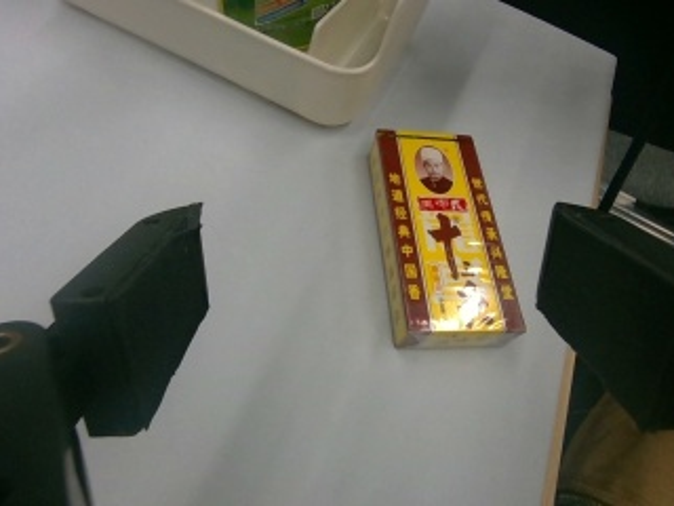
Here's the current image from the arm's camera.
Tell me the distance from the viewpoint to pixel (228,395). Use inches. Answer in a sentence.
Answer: I'd say 7.7 inches.
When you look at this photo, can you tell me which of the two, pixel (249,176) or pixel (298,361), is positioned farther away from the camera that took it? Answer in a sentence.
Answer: That's pixel (249,176).
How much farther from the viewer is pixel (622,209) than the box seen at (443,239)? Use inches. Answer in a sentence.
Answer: Pixel (622,209) is 42.4 inches farther back.
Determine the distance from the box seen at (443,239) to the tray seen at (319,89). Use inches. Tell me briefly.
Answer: About 4.1 inches.
